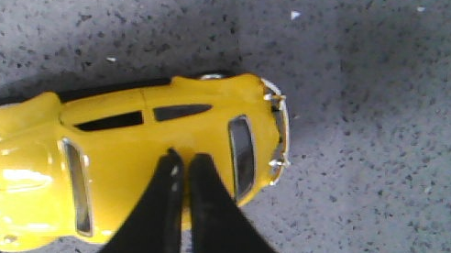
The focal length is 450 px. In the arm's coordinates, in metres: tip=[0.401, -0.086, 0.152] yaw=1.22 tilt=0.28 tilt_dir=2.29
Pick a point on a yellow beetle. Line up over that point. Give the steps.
Yellow beetle: at (132, 148)
Where the gripper would land: (161, 134)
Offset right in the image: about -0.013 m
Offset up in the image: about 0.008 m (measured in the arm's xy plane; from this camera angle, the point appears below the landing spot)
Image right, in the arm's axes = (cos(yaw), sin(yaw)) = (cos(1.22), sin(1.22)) = (0.344, 0.939)
Image up, in the arm's axes = (-sin(yaw), cos(yaw)) = (-0.939, 0.344)
Move = offset right * image right + offset up * image up = -0.013 * (0.344, 0.939) + 0.008 * (-0.939, 0.344) = (-0.012, -0.009) m
Goal = tip + move = (0.401, -0.086) + (-0.012, -0.009) = (0.389, -0.095) m
Length of the move = sqrt((-0.012)^2 + (-0.009)^2) = 0.015 m
Already lined up (within 0.02 m)? 0.015 < 0.02, so yes
